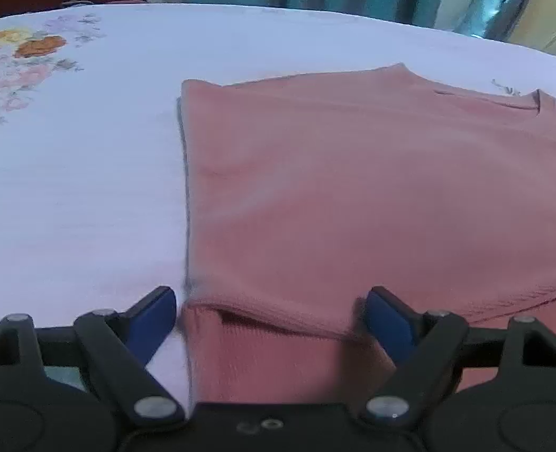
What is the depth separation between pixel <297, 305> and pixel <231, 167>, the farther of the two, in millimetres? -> 56 mm behind.
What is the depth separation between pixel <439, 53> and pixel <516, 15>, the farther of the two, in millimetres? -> 659 mm behind.
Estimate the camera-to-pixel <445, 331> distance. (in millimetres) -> Depth: 91 mm.
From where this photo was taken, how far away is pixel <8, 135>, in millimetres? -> Its depth is about 214 mm.
